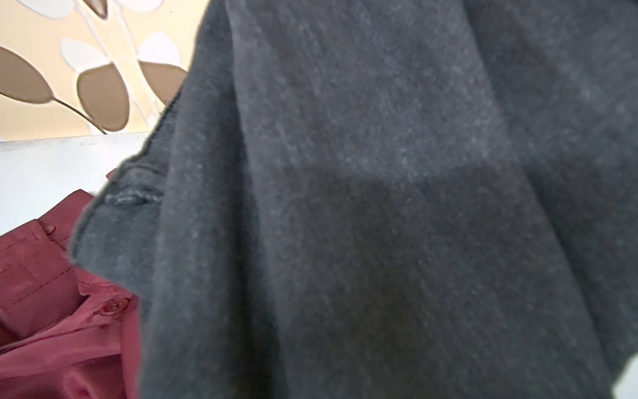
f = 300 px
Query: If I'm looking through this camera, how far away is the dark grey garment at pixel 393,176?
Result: 6.6 cm
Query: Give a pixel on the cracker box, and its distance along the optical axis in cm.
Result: Cracker box not visible
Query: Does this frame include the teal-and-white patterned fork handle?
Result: No
